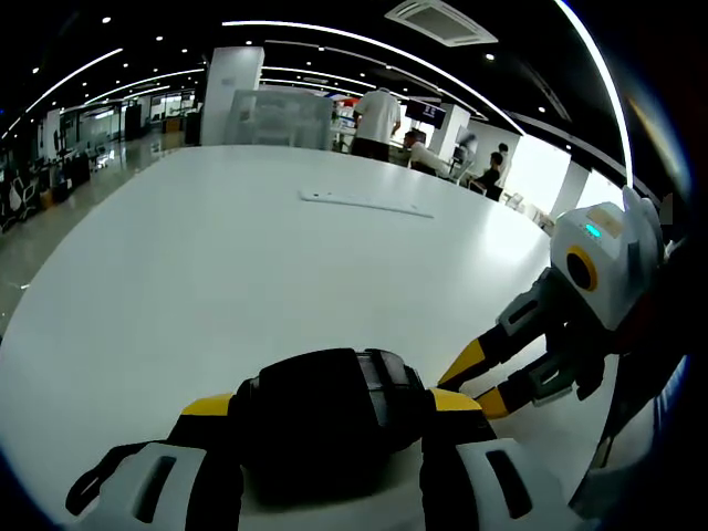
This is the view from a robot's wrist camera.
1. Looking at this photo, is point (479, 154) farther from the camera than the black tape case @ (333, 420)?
Yes.
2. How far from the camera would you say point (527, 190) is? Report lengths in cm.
The camera is 386.5 cm from point (527, 190).
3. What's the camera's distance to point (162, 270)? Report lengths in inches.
Point (162, 270) sits about 7.4 in away.
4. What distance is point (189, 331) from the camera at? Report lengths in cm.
15.2 cm, roughly.
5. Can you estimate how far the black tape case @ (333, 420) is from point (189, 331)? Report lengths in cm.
~14.7 cm
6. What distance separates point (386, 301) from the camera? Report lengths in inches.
9.0 in.
